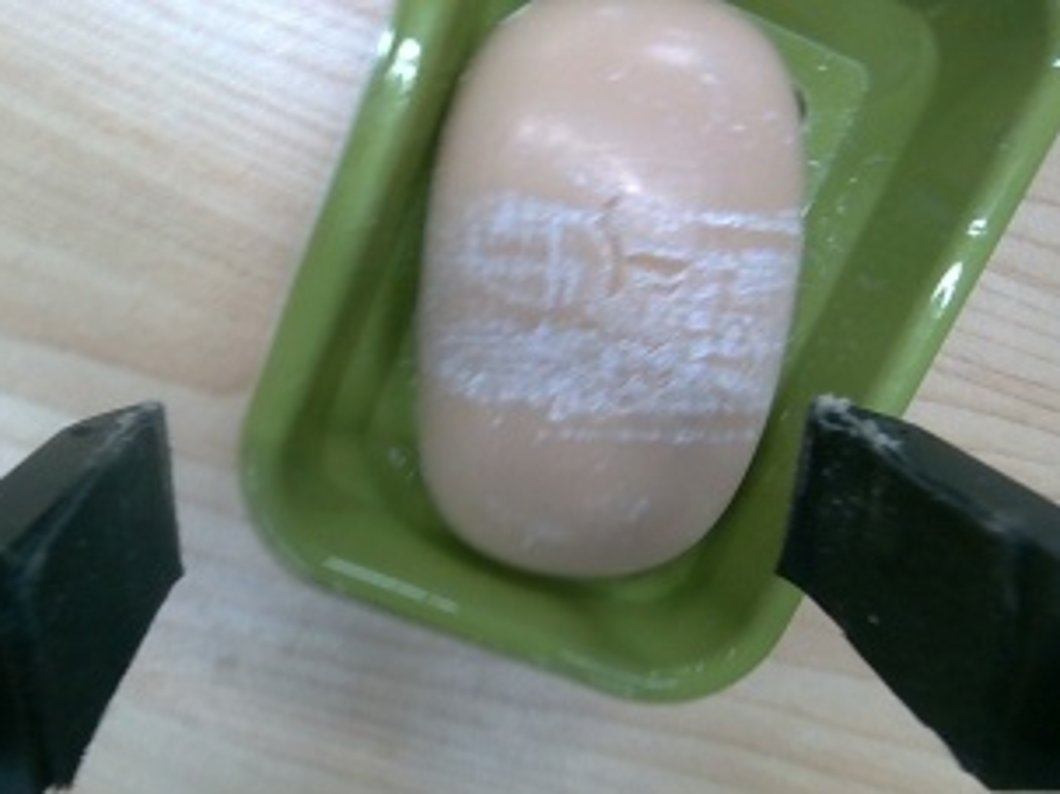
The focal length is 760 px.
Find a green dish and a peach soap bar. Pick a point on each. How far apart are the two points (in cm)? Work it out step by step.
Green dish: at (348, 508), depth ≈ 12.6 cm
Peach soap bar: at (610, 278), depth ≈ 10.7 cm
Offset across the image ≈ 5.2 cm
Depth offset = 12.6 − 10.7 = 1.9 cm
Total distance = √(offset across the image² + depth offset²) = √(5.2² + 1.9²) = 5.5 cm
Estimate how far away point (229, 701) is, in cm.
16.5
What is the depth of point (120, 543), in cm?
8.1
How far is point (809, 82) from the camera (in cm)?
13.3
